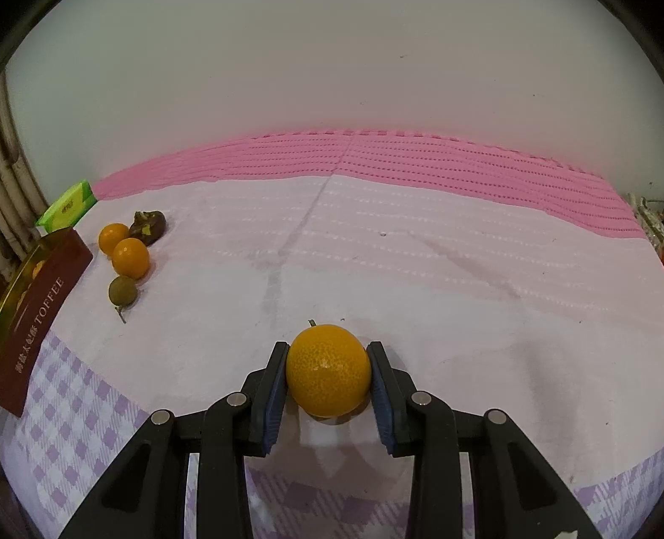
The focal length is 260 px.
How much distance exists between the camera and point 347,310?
0.16m

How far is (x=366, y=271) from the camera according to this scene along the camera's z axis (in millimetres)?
178

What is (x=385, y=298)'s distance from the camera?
0.16m

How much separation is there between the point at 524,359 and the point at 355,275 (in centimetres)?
12.7

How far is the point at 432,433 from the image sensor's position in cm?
5.6

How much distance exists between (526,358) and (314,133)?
414mm

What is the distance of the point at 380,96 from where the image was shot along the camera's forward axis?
0.34 meters

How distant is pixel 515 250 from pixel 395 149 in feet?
0.72

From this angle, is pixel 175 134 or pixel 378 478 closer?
pixel 378 478

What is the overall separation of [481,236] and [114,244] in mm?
376

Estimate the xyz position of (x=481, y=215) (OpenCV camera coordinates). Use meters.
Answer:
(0.145, -0.054, 0.220)

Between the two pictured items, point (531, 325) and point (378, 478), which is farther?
point (531, 325)

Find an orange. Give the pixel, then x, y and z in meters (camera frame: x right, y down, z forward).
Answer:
(328,370), at (-0.001, 0.038, 0.094)

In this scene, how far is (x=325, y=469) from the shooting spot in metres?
0.10

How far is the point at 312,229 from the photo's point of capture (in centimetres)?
21.4

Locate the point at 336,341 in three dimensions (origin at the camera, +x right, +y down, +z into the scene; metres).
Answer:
(0.002, 0.029, 0.102)

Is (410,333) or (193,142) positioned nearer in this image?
(410,333)

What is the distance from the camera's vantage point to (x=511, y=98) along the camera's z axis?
0.27 metres
